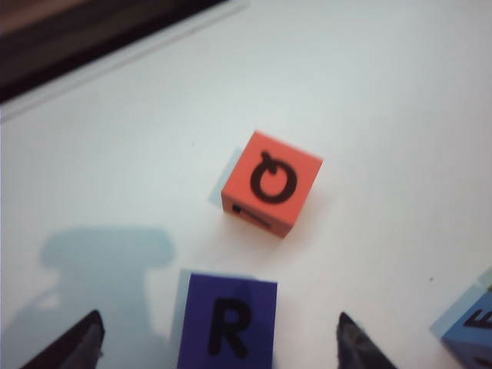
Side to side, the width of the orange block at [265, 191] is about 2.0 inches.
Measured point to point, the blue block at [229, 313] and the orange block at [265, 191] are 3.0 inches apart.
